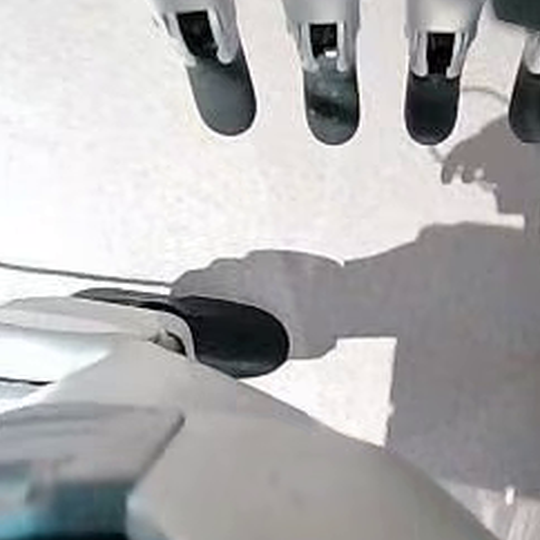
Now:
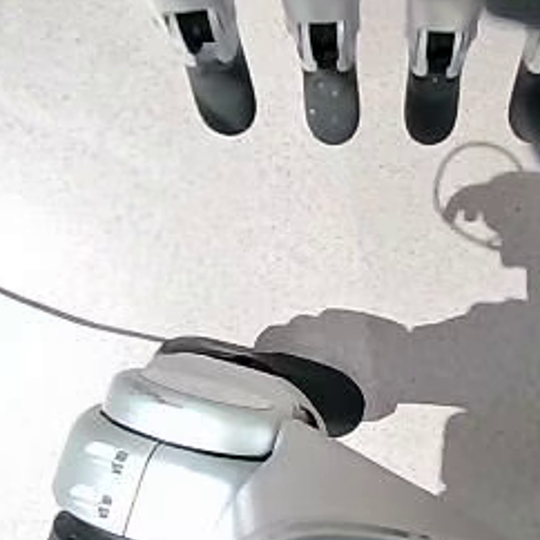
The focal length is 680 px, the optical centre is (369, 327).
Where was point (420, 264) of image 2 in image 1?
[333, 191]
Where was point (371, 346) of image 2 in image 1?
[293, 283]
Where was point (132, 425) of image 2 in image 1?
out of view
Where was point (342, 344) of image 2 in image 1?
[262, 283]
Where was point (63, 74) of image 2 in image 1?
out of view
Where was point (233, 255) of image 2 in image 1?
[129, 200]
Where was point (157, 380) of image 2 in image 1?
out of view
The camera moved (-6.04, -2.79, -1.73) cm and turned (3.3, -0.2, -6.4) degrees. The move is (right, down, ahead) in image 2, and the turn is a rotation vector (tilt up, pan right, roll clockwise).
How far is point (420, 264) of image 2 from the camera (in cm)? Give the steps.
Same point in image 1: (333, 191)
Lens distortion: small
Without the rotation = (333, 191) rotated by (-3.3, 0.2, 6.4) degrees = (349, 228)
Disparity in x = 349 - 420 = -71 px
Pixels from centre = 349 - 369 = -20 px
Depth = (focal length × move right - pixels from centre × move ahead) / disparity = (680 × (-6.04) - (-20) × (-1.73)) / (-71) = (-4107.2 - 34.6) / (-71) = -4141.8 / (-71) = 58.3 cm
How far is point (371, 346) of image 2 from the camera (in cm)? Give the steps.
Same point in image 1: (293, 283)
Lens distortion: small
Without the rotation = (293, 283) rotated by (-3.3, 0.2, 6.4) degrees = (299, 314)
Disparity in x = 299 - 371 = -72 px
Pixels from centre = 299 - 369 = -70 px
Depth = (focal length × move right - pixels from centre × move ahead) / disparity = (680 × (-6.04) - (-70) × (-1.73)) / (-72) = (-4107.2 - 121.1) / (-72) = -4228.3 / (-72) = 58.7 cm
